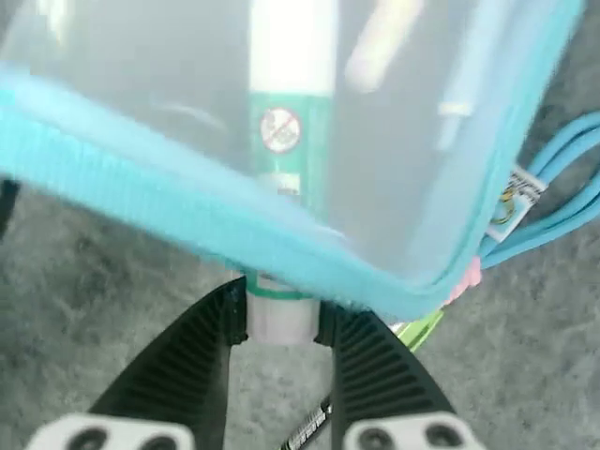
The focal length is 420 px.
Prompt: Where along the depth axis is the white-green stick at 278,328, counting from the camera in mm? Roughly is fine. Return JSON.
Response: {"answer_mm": 115}

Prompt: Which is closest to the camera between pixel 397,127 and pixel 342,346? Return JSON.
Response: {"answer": "pixel 342,346"}

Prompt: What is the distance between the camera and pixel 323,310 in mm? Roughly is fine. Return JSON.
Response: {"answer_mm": 116}

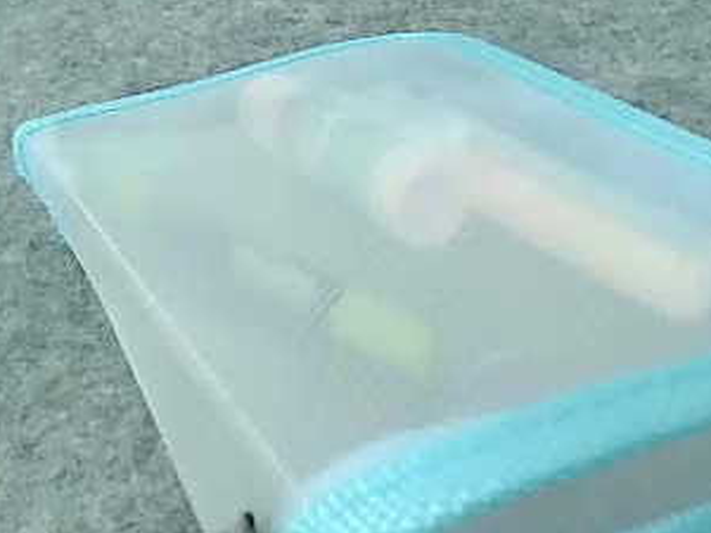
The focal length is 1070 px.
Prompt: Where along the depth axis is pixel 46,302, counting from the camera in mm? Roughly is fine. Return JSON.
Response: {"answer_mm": 275}

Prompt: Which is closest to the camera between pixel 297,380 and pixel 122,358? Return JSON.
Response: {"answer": "pixel 297,380"}

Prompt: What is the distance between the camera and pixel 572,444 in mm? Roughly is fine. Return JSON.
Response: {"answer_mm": 108}

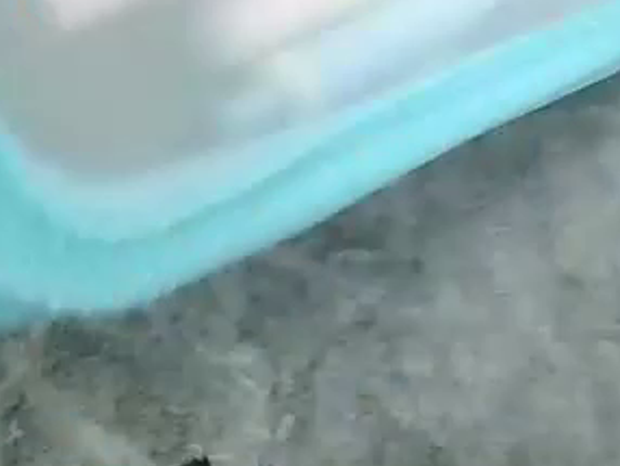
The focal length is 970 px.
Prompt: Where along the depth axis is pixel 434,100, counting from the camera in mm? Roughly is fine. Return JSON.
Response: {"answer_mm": 169}

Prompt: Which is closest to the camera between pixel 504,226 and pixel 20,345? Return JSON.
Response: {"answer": "pixel 20,345"}

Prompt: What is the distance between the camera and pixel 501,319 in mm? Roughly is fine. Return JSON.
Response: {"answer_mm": 199}

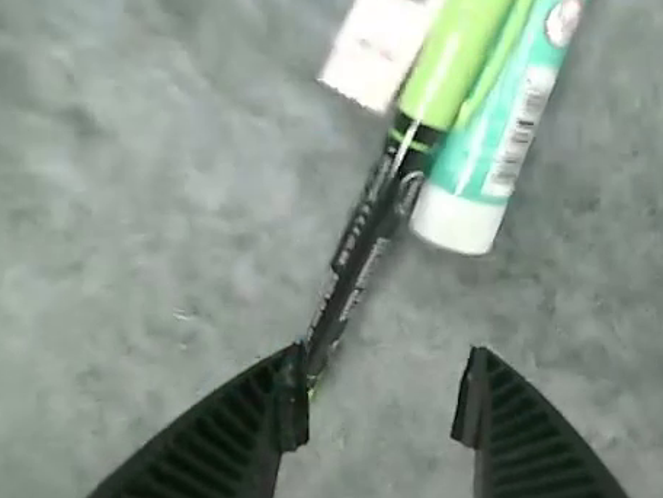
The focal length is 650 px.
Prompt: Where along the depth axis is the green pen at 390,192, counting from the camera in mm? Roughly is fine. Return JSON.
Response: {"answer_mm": 140}

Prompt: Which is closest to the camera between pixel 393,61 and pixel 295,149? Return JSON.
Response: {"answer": "pixel 393,61"}

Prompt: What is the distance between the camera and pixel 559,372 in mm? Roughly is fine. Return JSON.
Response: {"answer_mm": 170}

